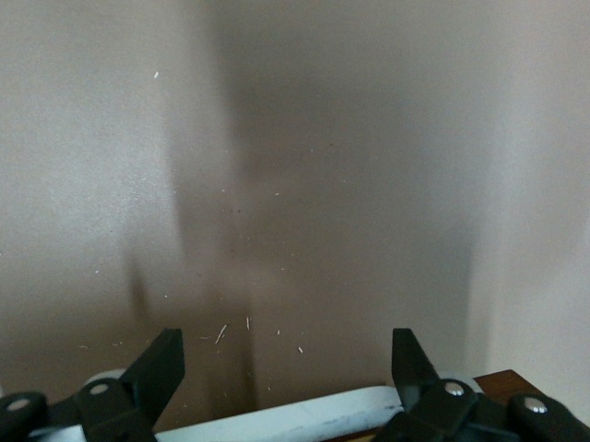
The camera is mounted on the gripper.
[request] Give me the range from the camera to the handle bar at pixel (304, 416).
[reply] 126 millimetres
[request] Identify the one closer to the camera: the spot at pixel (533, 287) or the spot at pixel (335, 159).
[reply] the spot at pixel (335, 159)
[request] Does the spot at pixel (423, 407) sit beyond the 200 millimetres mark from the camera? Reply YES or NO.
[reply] NO
